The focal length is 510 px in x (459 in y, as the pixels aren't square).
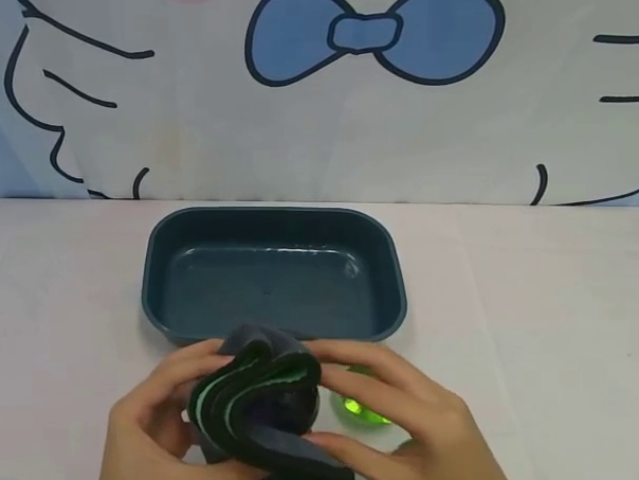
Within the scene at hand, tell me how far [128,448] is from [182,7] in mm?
369

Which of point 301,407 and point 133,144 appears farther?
point 133,144

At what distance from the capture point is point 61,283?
1.720ft

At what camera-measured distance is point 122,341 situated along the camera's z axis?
49.7 cm

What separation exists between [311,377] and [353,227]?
29.3 cm

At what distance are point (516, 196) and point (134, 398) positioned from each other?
52.6 cm

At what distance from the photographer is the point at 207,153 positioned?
564 mm

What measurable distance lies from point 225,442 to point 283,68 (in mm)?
369

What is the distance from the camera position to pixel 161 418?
1.072 ft

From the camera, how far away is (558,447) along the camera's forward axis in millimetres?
504

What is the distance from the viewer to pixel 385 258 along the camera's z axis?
534 mm

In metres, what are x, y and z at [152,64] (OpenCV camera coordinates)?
(-0.155, -0.183, 0.460)

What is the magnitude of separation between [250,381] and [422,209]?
1.457ft

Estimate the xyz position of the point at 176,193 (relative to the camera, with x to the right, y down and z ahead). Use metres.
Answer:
(-0.173, -0.063, 0.609)

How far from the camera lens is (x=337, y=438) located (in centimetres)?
31.2

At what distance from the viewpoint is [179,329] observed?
50.3cm

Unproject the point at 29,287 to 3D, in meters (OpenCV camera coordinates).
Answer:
(-0.318, 0.059, 0.517)

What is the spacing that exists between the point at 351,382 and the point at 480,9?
0.359m

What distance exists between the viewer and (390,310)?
0.528 m
